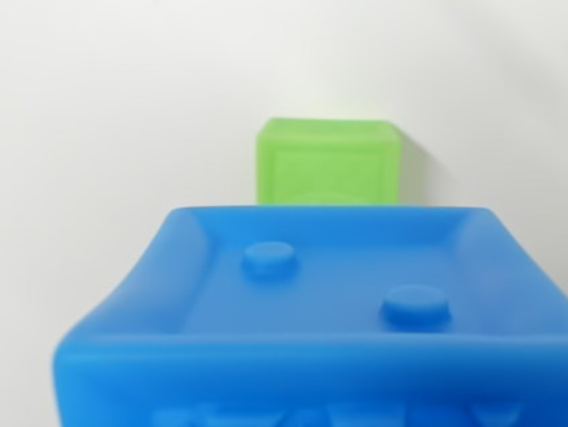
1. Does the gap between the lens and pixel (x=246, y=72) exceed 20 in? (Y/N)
N
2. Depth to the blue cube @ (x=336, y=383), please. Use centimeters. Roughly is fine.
7 cm
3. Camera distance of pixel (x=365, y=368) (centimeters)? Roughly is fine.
7 cm
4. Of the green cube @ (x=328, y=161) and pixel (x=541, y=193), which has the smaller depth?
the green cube @ (x=328, y=161)
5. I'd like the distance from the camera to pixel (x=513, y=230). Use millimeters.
305 mm
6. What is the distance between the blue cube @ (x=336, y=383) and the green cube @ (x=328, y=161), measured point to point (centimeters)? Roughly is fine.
19 cm
